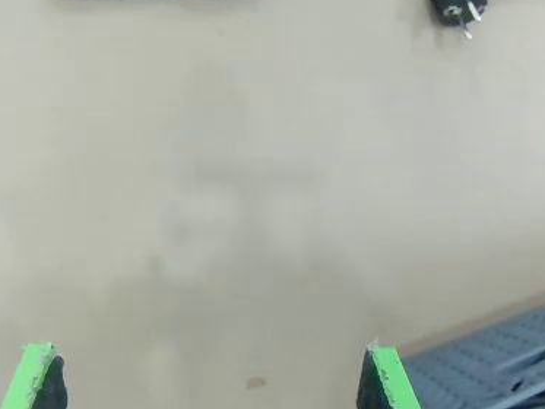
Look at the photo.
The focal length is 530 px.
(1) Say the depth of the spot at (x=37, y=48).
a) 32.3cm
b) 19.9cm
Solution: a) 32.3cm
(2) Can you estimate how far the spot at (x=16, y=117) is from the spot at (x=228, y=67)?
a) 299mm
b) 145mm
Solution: b) 145mm
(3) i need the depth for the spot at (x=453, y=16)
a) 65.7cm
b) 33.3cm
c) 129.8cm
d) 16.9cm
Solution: b) 33.3cm
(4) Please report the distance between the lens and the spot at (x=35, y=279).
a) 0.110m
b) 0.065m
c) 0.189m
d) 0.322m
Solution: d) 0.322m
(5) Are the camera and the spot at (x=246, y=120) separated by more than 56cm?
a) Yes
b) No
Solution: b) No
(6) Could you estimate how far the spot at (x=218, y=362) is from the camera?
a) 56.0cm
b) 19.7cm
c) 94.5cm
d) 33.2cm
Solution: d) 33.2cm
